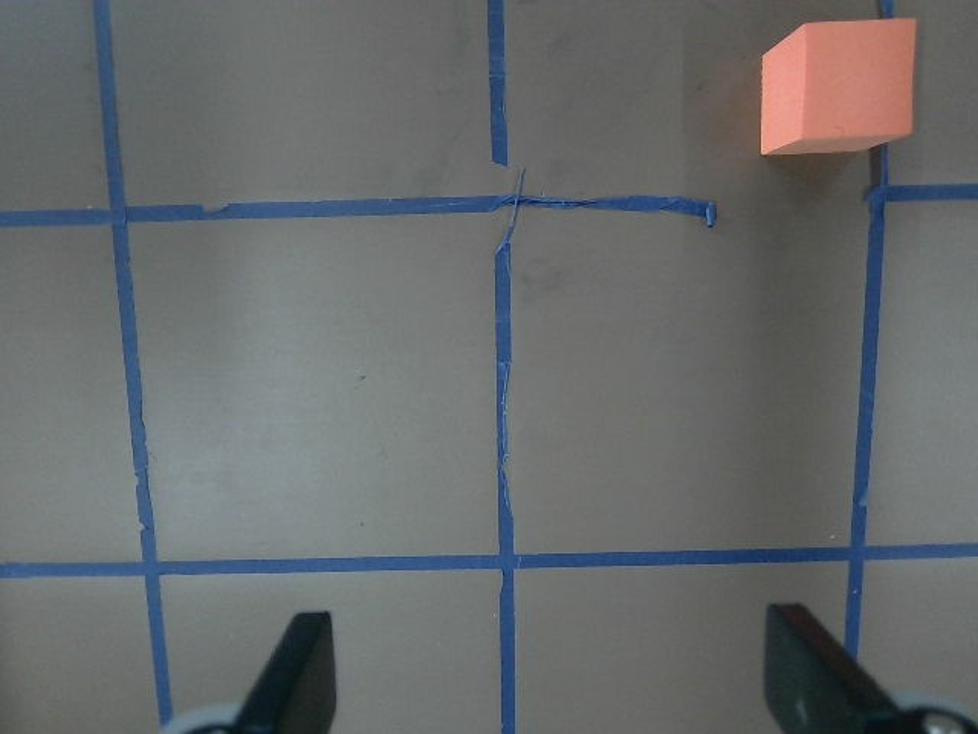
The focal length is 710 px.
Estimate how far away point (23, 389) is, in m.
0.472
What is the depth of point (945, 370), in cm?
46.4
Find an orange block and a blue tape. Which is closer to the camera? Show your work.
Orange block: pixel (836, 83), depth: about 38.3 cm
Blue tape: pixel (500, 61), depth: about 43.8 cm
Compare the depths: 38.3 < 43.8
Closer to the camera: orange block
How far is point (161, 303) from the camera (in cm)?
46.2
